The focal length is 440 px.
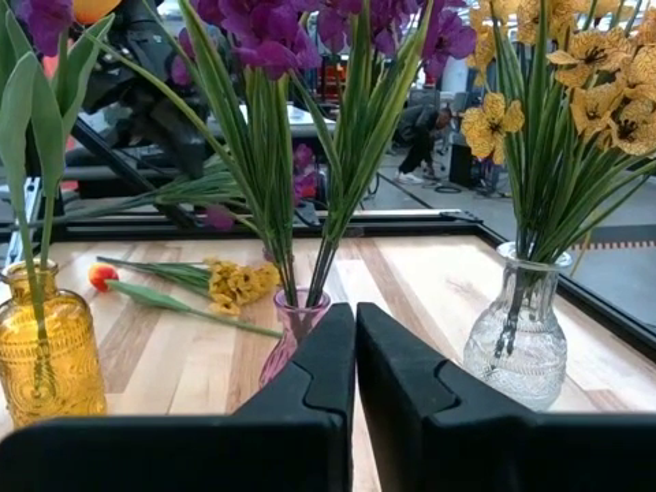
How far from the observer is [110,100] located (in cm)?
41.5

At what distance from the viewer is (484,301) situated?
1.840ft

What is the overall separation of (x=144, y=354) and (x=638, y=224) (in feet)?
15.03

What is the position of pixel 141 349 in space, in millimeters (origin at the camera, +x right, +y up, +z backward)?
(-187, -103, -432)

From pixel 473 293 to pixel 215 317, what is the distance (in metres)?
0.33

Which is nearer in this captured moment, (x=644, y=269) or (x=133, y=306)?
(x=133, y=306)

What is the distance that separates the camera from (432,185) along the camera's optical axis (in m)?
4.71

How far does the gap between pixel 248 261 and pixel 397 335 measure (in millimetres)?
601

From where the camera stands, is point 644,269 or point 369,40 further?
point 644,269

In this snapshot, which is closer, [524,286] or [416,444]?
[416,444]

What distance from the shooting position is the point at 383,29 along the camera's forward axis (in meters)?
0.23

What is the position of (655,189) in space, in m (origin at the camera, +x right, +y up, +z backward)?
(3.792, 0.658, -5.258)

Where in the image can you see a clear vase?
(529, 328)

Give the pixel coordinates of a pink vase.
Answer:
(295, 335)

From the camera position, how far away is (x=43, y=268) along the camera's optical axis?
28.7 cm

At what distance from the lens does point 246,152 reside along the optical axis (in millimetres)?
248

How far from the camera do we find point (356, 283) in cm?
60.4

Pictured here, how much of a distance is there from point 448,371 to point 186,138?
42.8 cm

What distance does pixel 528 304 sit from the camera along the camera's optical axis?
13.01 inches
